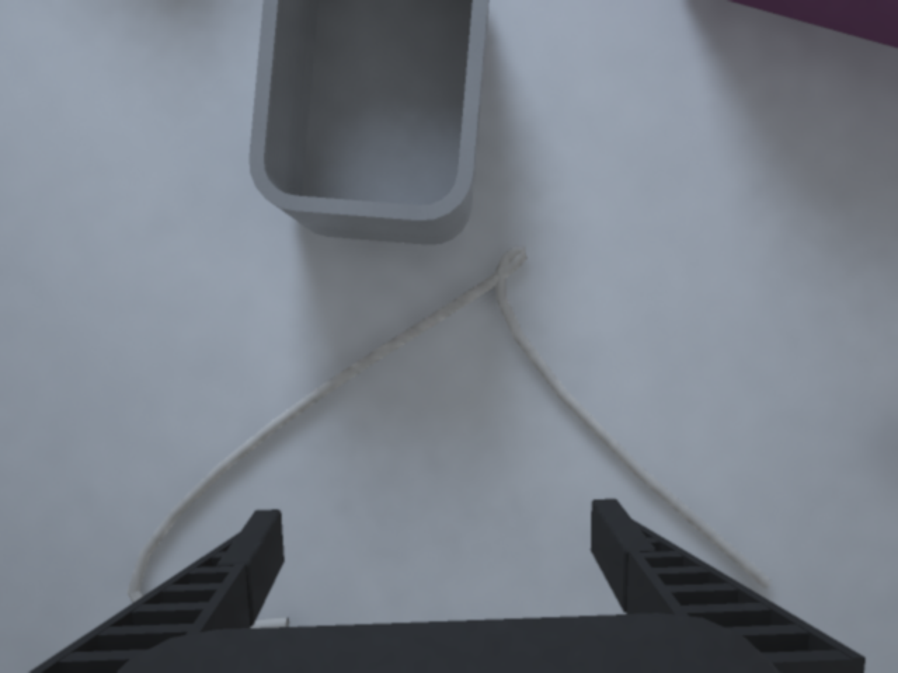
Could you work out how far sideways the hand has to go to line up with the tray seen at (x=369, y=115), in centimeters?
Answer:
left by 2.5 cm
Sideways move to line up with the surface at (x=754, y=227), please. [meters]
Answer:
right by 0.120 m
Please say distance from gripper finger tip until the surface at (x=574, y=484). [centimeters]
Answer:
roughly 7.3 cm
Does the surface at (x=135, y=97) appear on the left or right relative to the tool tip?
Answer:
left
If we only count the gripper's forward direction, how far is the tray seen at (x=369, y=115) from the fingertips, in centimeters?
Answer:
roughly 7.4 cm
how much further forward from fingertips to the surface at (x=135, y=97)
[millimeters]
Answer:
roughly 84 mm
